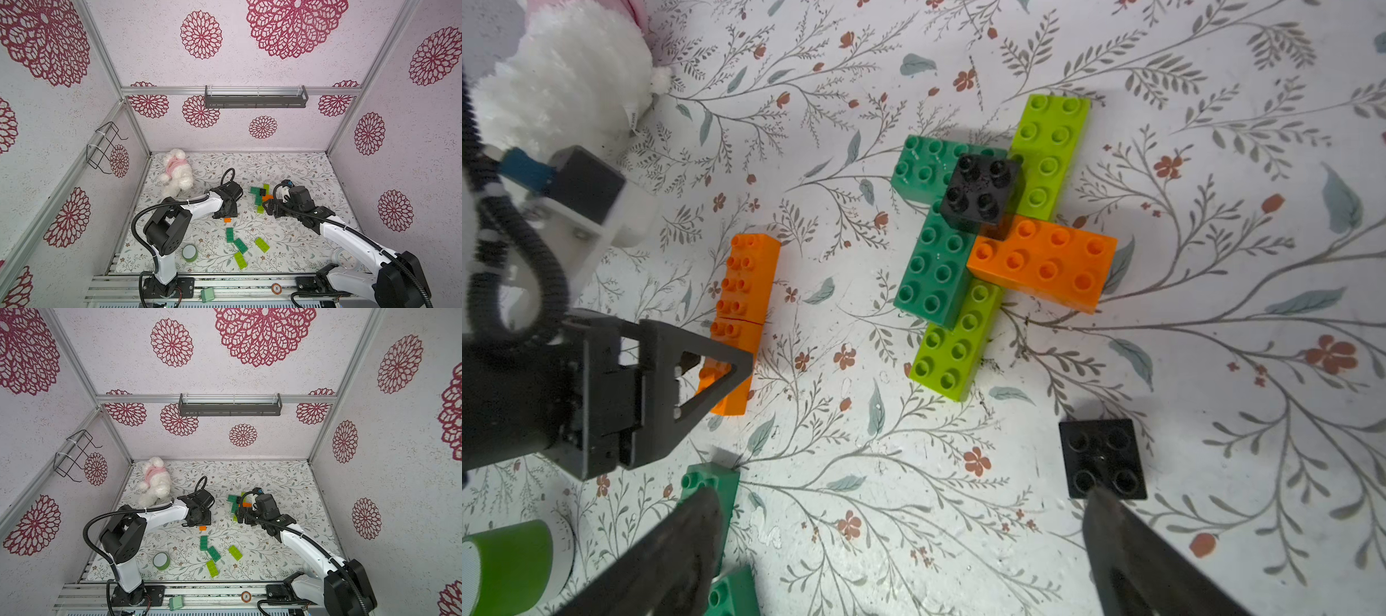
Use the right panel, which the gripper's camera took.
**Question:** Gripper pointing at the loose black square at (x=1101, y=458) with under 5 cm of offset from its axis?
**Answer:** no

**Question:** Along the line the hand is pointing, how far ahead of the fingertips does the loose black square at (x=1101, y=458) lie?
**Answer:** 2.4 in ahead.

